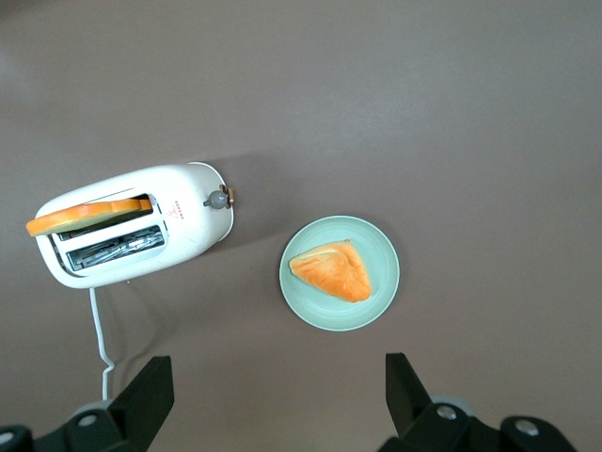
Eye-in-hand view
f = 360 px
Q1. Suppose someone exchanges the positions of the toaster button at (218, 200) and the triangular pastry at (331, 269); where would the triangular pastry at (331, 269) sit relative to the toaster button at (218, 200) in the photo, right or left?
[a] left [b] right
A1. [a]

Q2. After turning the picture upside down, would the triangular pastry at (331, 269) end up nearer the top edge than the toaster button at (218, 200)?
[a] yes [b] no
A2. [a]

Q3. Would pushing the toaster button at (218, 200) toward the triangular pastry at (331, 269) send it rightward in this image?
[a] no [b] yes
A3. [b]

